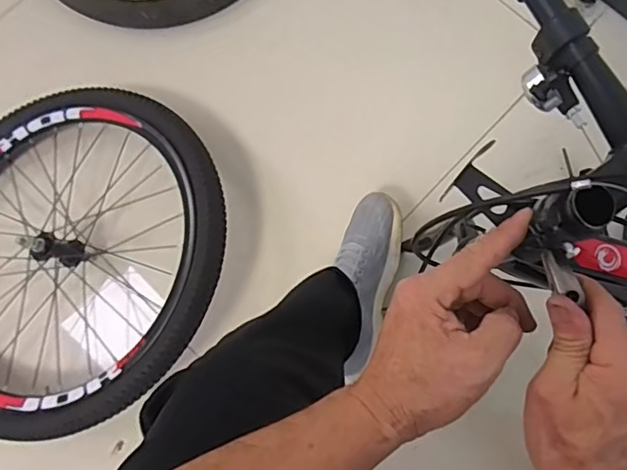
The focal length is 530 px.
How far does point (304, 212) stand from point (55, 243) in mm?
372

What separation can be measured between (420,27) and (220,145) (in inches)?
15.82

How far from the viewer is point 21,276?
3.085 ft

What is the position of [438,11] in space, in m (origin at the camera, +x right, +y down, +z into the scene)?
(0.226, -0.398, 0.914)

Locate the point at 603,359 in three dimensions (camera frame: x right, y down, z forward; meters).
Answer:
(0.165, 0.071, 0.277)

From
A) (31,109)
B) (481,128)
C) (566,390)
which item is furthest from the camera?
(31,109)

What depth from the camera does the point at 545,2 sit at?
1.056 feet

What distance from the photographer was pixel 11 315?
935 mm

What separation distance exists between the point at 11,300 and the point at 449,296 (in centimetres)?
81.6

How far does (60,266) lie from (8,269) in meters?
0.07

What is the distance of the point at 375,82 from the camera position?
36.66 inches

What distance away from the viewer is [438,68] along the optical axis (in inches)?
35.50

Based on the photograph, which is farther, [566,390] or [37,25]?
[37,25]

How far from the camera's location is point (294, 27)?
96.8 centimetres

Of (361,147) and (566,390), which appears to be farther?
(361,147)

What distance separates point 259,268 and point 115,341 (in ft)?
0.82

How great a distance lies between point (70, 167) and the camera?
0.97 meters

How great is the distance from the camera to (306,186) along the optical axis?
35.98 inches

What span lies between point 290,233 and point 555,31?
633 mm

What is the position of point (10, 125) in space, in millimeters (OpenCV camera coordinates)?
(-492, -188, 1035)

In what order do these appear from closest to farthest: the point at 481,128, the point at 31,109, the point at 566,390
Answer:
the point at 566,390 < the point at 481,128 < the point at 31,109

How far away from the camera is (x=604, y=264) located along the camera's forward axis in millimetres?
392
